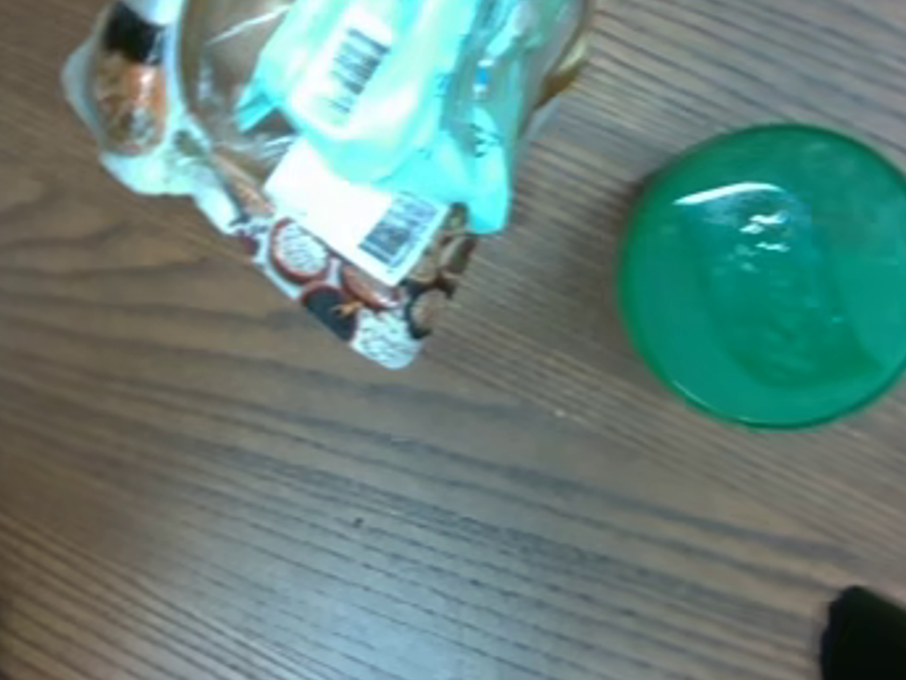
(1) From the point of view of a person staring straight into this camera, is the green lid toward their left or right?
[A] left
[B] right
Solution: A
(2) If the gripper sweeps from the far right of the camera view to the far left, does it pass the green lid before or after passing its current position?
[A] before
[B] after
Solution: A
